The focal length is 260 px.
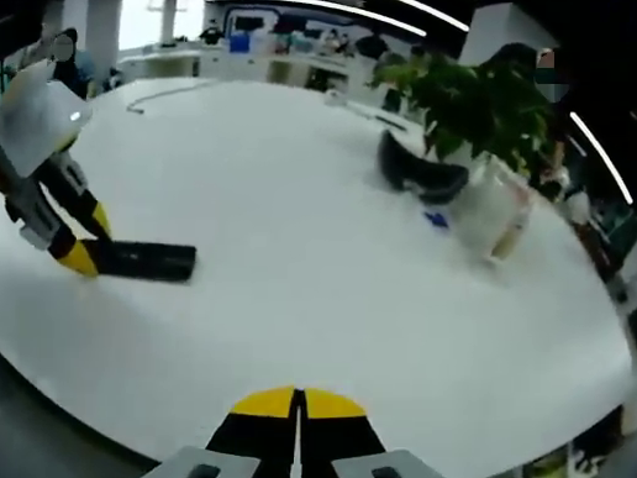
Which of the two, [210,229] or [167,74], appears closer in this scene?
[210,229]

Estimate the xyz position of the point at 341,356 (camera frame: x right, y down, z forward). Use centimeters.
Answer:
(2.1, 10.0, 20.8)

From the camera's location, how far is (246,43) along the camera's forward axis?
2273 millimetres

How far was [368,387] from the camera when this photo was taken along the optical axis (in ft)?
0.629

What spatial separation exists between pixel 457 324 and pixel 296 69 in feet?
9.871

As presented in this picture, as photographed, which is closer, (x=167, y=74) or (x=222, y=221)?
(x=222, y=221)

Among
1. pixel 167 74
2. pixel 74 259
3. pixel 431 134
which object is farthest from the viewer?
pixel 167 74

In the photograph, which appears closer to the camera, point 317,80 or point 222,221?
point 222,221

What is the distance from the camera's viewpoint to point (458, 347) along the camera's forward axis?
23.9 centimetres

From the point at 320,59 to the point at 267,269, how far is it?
278.8cm

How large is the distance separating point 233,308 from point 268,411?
15.3 centimetres

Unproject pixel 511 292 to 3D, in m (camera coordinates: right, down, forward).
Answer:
(0.319, 0.077, 0.335)

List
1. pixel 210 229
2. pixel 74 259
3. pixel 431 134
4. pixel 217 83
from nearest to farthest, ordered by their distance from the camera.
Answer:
1. pixel 74 259
2. pixel 210 229
3. pixel 431 134
4. pixel 217 83

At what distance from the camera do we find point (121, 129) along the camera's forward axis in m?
0.443

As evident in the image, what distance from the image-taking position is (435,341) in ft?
0.787

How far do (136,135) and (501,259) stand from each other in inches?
28.94

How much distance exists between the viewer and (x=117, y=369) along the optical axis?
142 mm

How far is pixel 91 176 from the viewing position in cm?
30.3

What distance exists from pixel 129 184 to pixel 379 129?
26.35 inches

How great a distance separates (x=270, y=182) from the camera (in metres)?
0.374

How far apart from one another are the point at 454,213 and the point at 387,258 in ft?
0.770

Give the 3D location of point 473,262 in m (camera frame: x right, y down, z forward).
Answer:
(0.245, 0.032, 0.358)

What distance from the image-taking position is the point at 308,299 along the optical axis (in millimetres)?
244
